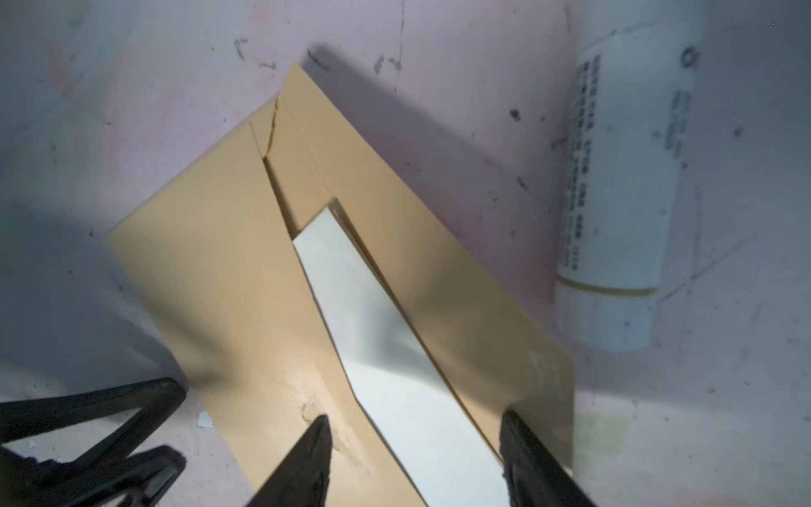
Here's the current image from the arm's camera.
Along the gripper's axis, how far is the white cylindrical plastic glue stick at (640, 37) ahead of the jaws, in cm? 1.5 centimeters.
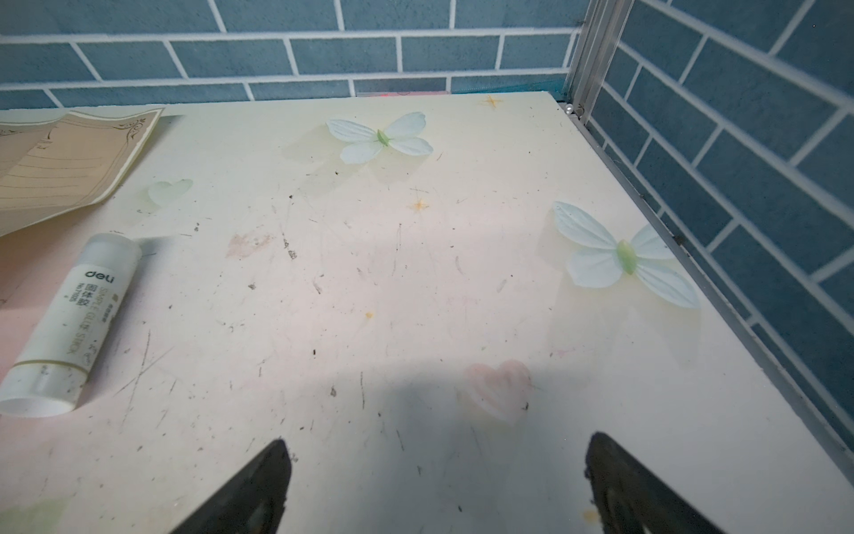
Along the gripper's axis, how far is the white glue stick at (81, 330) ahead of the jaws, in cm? 6.8 centimeters.
